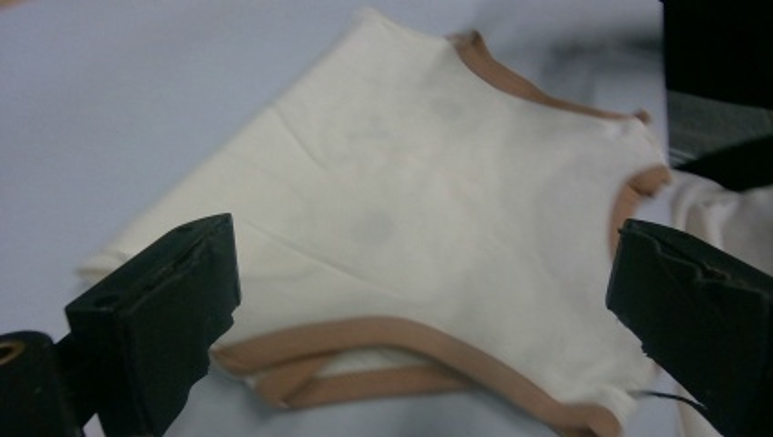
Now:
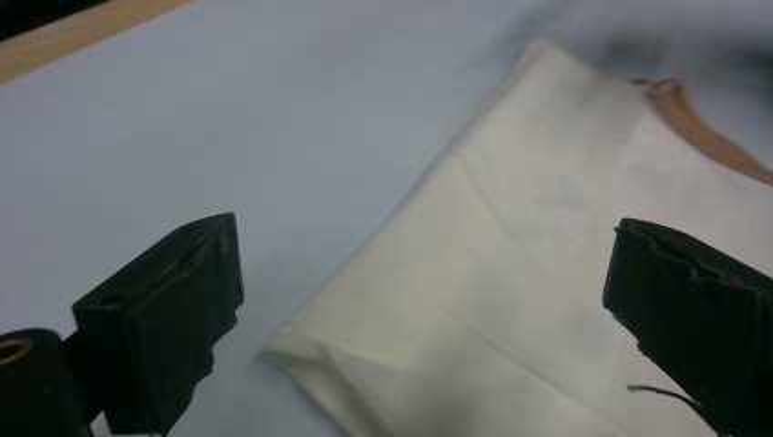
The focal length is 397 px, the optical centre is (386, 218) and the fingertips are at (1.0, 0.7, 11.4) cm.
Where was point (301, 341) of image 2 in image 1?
[116, 258]
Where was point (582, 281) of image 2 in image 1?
[377, 192]
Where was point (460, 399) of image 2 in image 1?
[270, 289]
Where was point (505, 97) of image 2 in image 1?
[327, 57]
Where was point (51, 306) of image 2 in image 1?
out of view
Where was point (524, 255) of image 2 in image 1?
[329, 177]
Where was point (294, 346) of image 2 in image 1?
[110, 264]
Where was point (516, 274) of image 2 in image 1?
[320, 192]
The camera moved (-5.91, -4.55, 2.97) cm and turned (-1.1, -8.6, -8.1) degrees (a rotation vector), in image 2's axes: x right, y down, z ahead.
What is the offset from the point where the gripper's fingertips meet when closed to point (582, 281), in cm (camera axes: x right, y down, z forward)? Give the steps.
Match in image 1: (377, 192)
Lens distortion: small
Without the rotation = (377, 192) rotated by (1.1, 8.6, 8.1) degrees = (441, 187)
Disparity in x = 441 - 582 = -141 px
Pixels from centre = 441 - 386 = 55 px
Depth = (focal length · move right - pixels from centre · move ahead) / disparity = (397 · (-5.91) - 55 · 2.97) / (-141) = (-2346.27 - 163.35) / (-141) = -2509.62 / (-141) = 17.8 cm
Right of the camera = (x - centre x) · depth / focal length = (582 - 386) · 17.8 / 397 = 8.8 cm
Down from the camera = (y - centre y) · depth / focal length = (281 - 218) · 17.8 / 397 = 2.8 cm
From the fingertips = (right, down, depth) - fingertips = (8.8, 2.8, 17.8) - (1.0, 0.7, 11.4) = (7.8, 2.1, 6.4) cm
Would the fingertips close on that exact spot? no
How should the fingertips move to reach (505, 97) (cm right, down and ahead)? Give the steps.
Match in image 1: (327, 57)
Lens distortion: small
Without the rotation = (327, 57) rotated by (1.1, 8.6, 8.1) degrees = (410, 47)
Disparity in x = 410 - 505 = -95 px
Pixels from centre = 410 - 386 = 24 px
Depth = (focal length · move right - pixels from centre · move ahead) / disparity = (397 · (-5.91) - 24 · 2.97) / (-95) = (-2346.27 - 71.28) / (-95) = -2417.55 / (-95) = 25.4 cm
Right of the camera = (x - centre x) · depth / focal length = (505 - 386) · 25.4 / 397 = 7.6 cm
Down from the camera = (y - centre y) · depth / focal length = (97 - 218) · 25.4 / 397 = -7.7 cm
From the fingertips = (right, down, depth) - fingertips = (7.6, -7.7, 25.4) - (1.0, 0.7, 11.4) = (6.6, -8.4, 14.0) cm
Would the fingertips close on that exact spot? no
